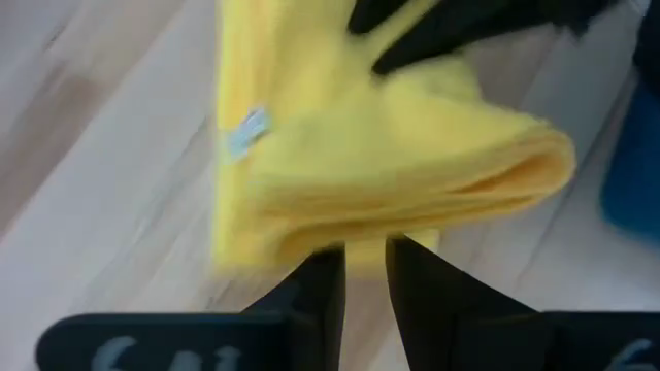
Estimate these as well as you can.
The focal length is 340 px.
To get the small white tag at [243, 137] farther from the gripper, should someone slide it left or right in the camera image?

left

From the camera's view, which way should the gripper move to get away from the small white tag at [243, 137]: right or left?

right

